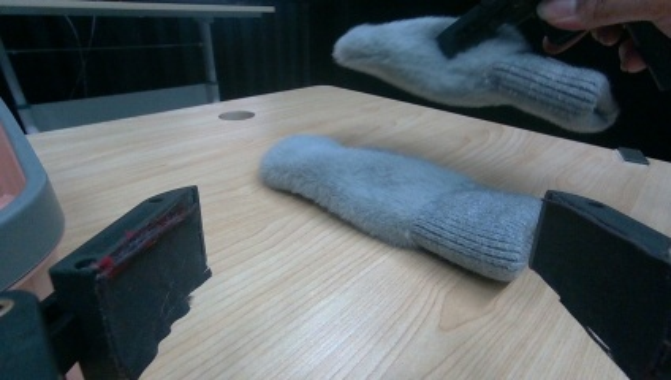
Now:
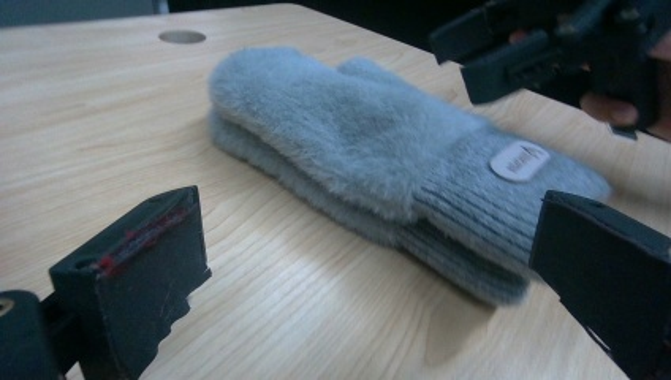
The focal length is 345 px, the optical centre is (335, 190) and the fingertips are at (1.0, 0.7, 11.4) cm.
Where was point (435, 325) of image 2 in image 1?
[449, 301]
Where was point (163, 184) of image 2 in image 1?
[226, 213]
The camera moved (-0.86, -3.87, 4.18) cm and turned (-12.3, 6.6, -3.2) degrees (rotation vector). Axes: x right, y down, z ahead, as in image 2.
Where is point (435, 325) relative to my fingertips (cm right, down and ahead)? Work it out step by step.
In image 1: (449, 301)
Lens distortion: small
Corrected for the turn = (449, 301) rotated by (12.3, -6.6, 3.2) degrees = (398, 226)
Parallax in y = 226 - 325 = -99 px
Pixels from centre = 226 - 190 = 36 px
Depth = (focal length * move down - pixels from centre * move ahead) / parallax = (345 * (-3.87) - 36 * 4.18) / (-99) = (-1335.15 - 150.48) / (-99) = -1485.63 / (-99) = 15.0 cm
Right of the camera = (x - centre x) * depth / focal length = (435 - 335) * 15.0 / 345 = 4.3 cm
Down from the camera = (y - centre y) * depth / focal length = (325 - 190) * 15.0 / 345 = 5.9 cm
Offset = (right, down, depth) - fingertips = (4.3, 5.9, 15.0) - (1.0, 0.7, 11.4) = (3.3, 5.2, 3.6) cm
Between the fingers? no
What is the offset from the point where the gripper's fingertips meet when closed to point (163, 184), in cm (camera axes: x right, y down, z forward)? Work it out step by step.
In image 1: (226, 213)
Lens distortion: small
Corrected for the turn = (226, 213) rotated by (12.3, -6.6, 3.2) degrees = (180, 130)
Parallax in y = 130 - 184 = -54 px
Pixels from centre = 130 - 190 = -60 px
Depth = (focal length * move down - pixels from centre * move ahead) / parallax = (345 * (-3.87) - (-60) * 4.18) / (-54) = (-1335.15 - (-250.8)) / (-54) = -1084.35 / (-54) = 20.1 cm
Right of the camera = (x - centre x) * depth / focal length = (163 - 335) * 20.1 / 345 = -10.0 cm
Down from the camera = (y - centre y) * depth / focal length = (184 - 190) * 20.1 / 345 = -0.3 cm
Offset = (right, down, depth) - fingertips = (-10.0, -0.3, 20.1) - (1.0, 0.7, 11.4) = (-11.0, -1.0, 8.7) cm
Between the fingers? no
